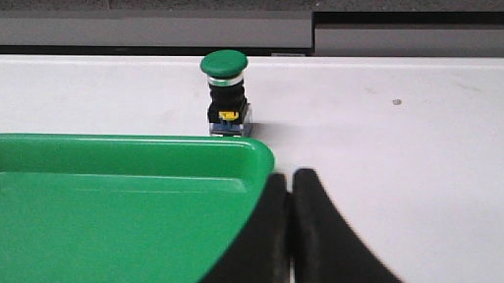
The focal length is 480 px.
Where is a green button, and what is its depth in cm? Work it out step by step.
Pixel: (225, 63)
Edges: (200, 64), (247, 64)
Size in the image = 247 − 200 = 47 px
Actual size ≈ 3.7 cm
Distance = focal length × actual size / size in the image = 480 × 3.7 / 47 = 37.8 cm
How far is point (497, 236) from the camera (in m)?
0.322
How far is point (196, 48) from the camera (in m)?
0.575
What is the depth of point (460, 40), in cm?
53.5
